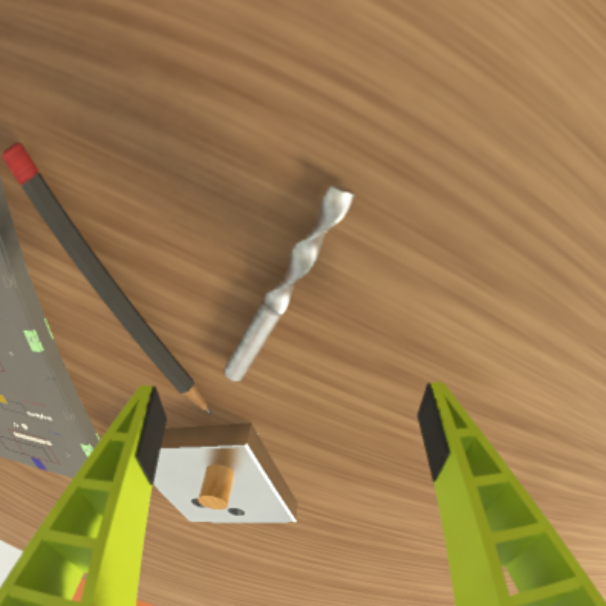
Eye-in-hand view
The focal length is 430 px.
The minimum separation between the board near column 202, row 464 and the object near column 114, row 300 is 1.2cm.
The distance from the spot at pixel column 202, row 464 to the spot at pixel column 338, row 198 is 13.5cm.
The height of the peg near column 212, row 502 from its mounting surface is 1.7cm.
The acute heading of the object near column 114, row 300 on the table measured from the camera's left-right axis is 64 deg.
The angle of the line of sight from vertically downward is 36 deg.
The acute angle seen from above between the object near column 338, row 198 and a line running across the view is 63 deg.
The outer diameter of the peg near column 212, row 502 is 1.3cm.
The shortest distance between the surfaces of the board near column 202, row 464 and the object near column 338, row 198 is 3.2cm.
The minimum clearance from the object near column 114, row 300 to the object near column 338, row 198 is 1.6cm.
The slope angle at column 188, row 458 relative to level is 0 deg.
